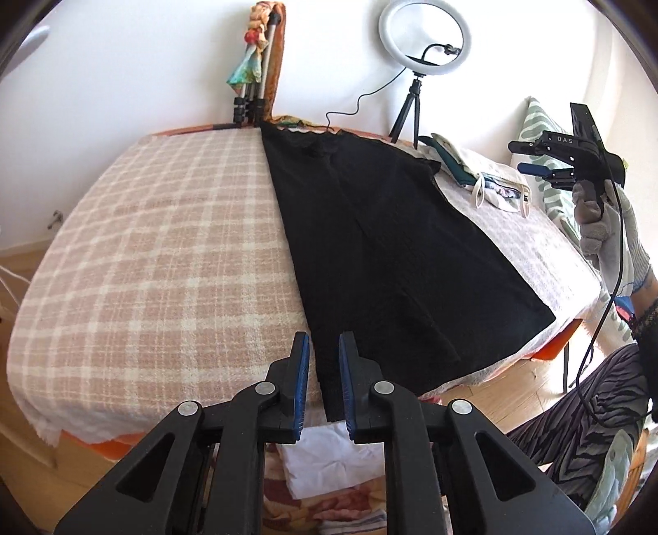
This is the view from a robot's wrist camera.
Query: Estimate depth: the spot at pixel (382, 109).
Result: 60.3 cm
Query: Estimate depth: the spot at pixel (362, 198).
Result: 31.0 cm
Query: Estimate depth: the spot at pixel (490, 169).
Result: 47.7 cm
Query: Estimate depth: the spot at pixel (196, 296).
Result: 18.0 cm
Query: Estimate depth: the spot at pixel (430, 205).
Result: 34.2 cm
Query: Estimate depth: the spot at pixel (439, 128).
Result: 67.6 cm
